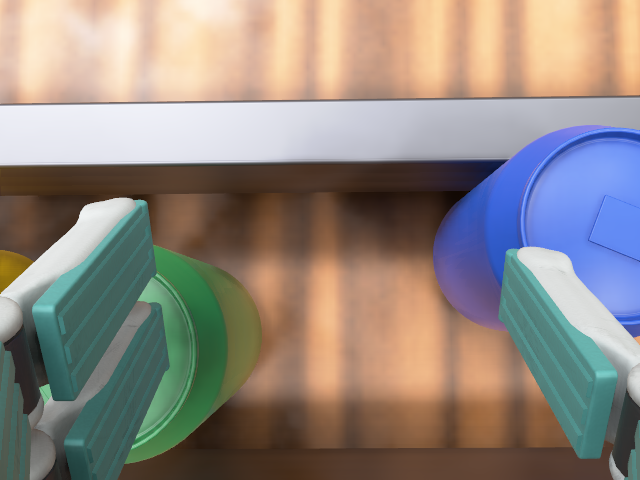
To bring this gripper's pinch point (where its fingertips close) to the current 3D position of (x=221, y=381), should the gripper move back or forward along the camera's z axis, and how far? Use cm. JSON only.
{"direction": "forward", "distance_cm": 4.7}

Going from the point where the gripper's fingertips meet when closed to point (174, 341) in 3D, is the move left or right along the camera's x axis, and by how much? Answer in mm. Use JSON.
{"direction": "left", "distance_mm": 42}

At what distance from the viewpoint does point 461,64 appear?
298mm

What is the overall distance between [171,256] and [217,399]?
0.04m

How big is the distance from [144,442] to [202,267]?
0.06m

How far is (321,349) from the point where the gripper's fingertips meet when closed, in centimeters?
15.6

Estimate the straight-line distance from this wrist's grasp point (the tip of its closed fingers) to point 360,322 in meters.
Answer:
0.16

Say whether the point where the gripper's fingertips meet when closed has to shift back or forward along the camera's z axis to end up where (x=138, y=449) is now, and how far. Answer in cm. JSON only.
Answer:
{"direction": "forward", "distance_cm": 3.7}

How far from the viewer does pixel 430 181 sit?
0.27 metres

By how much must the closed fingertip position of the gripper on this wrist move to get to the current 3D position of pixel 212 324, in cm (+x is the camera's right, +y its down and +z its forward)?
(-3.3, 0.8, 4.4)

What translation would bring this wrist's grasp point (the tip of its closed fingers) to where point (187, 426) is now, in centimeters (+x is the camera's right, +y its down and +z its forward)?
(-4.0, 3.7, 4.3)

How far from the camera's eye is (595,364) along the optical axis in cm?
9.8

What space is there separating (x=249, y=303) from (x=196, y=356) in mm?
90

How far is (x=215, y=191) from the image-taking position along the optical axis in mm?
286

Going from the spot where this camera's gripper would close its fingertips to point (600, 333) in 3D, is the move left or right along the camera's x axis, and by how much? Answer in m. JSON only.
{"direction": "right", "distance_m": 0.046}

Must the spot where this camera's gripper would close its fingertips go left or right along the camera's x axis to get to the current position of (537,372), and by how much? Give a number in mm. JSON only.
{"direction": "right", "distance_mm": 41}

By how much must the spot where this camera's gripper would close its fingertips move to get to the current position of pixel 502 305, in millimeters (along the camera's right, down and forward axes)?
(40, -1, 10)

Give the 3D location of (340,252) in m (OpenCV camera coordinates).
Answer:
(0.010, 0.006, 0.289)

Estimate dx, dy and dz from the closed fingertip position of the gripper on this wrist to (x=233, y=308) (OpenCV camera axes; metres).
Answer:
(-0.032, 0.007, 0.075)

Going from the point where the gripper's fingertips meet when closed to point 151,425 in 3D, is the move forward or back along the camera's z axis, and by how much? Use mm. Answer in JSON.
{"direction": "forward", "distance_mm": 34}
